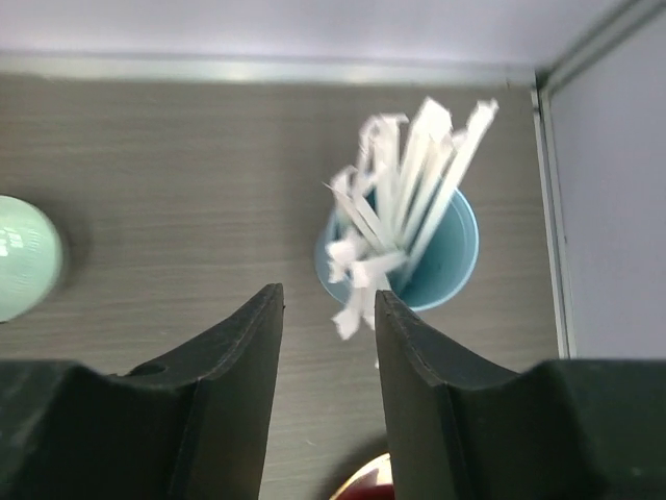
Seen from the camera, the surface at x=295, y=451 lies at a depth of 41 cm.
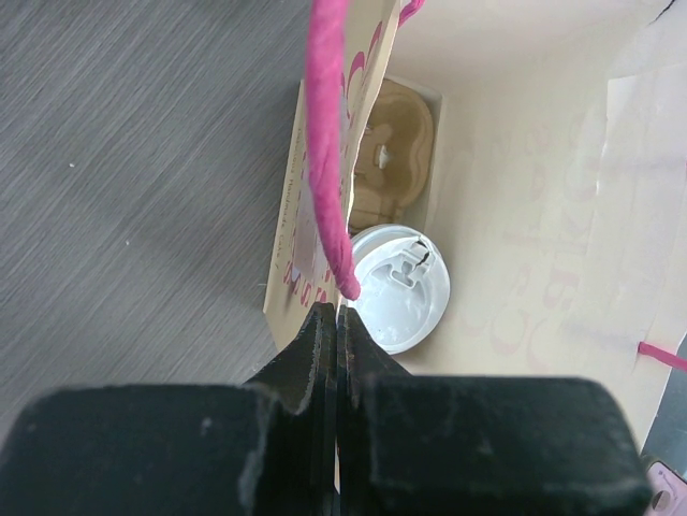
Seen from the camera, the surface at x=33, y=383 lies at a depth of 35 cm.
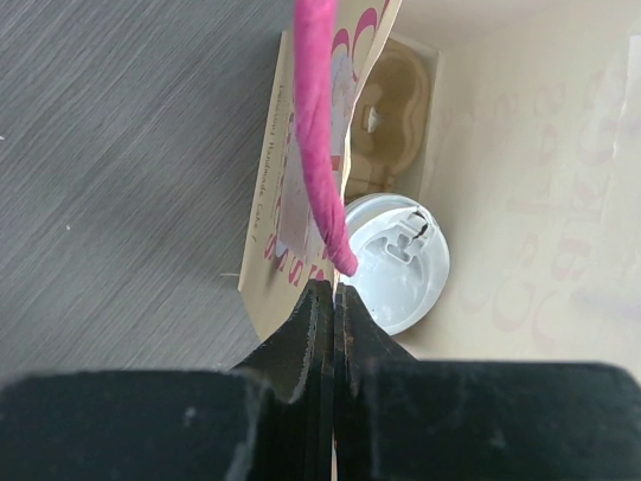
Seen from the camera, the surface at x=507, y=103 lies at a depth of 26 cm.
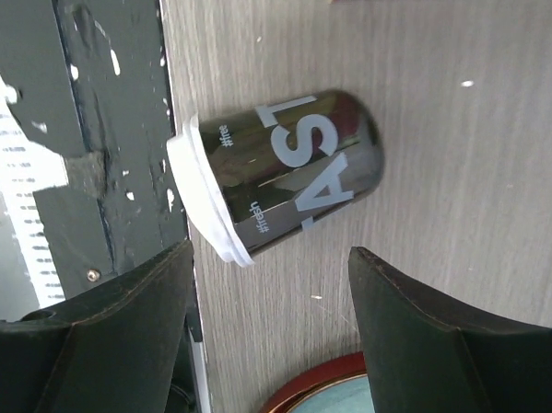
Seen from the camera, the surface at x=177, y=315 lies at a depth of 13 cm.
